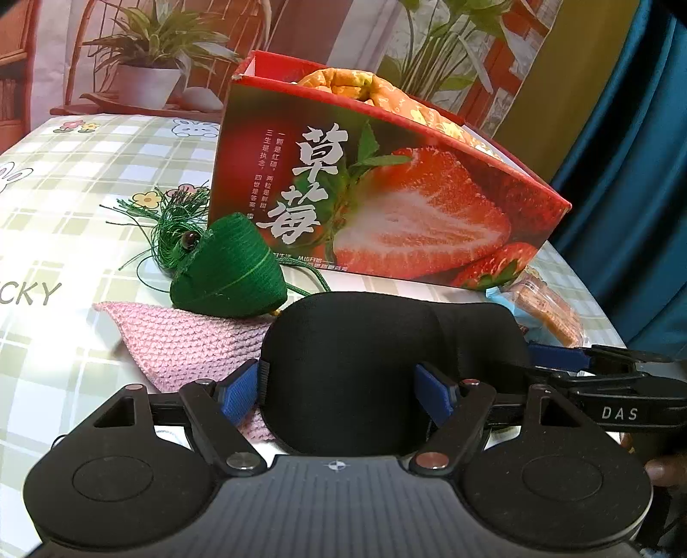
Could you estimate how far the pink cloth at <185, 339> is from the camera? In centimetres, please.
15.1 centimetres
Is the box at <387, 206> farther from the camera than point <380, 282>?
nope
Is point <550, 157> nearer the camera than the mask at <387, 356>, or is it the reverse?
the mask at <387, 356>
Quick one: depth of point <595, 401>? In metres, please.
0.118 metres
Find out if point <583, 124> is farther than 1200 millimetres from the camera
nope
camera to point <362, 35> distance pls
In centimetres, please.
43.2 centimetres
